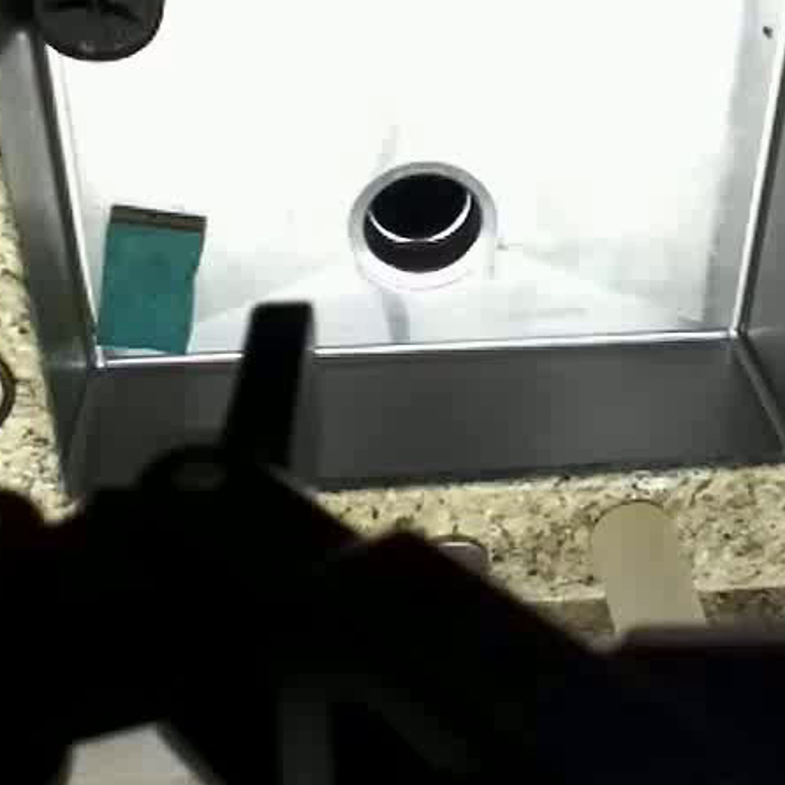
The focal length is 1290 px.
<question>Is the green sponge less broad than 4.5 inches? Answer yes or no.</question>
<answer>yes</answer>
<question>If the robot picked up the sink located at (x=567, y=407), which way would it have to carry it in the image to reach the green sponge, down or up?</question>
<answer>up</answer>
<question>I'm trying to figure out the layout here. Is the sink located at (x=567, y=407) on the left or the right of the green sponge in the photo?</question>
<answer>right</answer>
